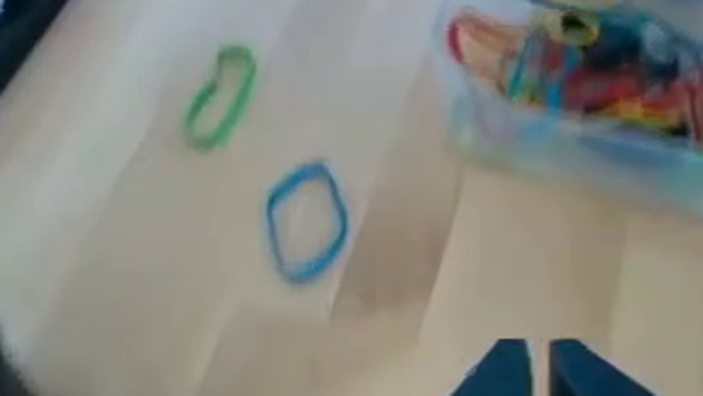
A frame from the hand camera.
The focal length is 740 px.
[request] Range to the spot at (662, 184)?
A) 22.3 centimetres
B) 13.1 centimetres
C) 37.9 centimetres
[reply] C)
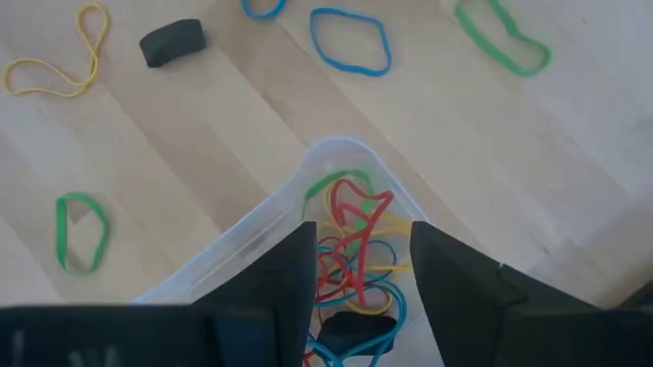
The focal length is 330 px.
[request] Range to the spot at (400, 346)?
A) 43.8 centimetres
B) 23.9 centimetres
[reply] B)
